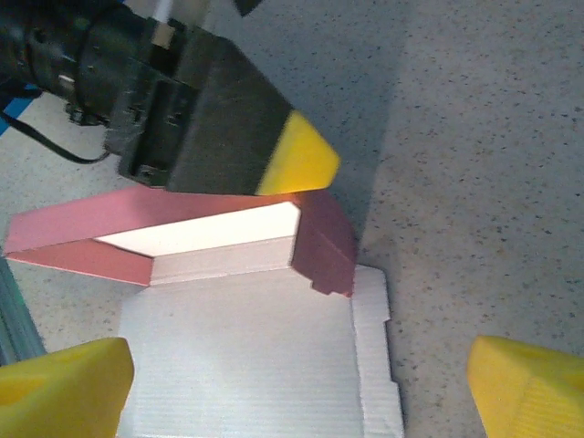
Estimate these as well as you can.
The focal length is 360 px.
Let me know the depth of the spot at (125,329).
32.6 cm
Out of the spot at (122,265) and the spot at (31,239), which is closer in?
the spot at (31,239)
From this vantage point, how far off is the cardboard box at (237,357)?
27.8 cm
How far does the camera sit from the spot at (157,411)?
28.6 cm
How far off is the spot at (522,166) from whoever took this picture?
25.2 cm
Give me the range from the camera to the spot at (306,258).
17.5 cm
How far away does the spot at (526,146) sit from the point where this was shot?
25.5 cm
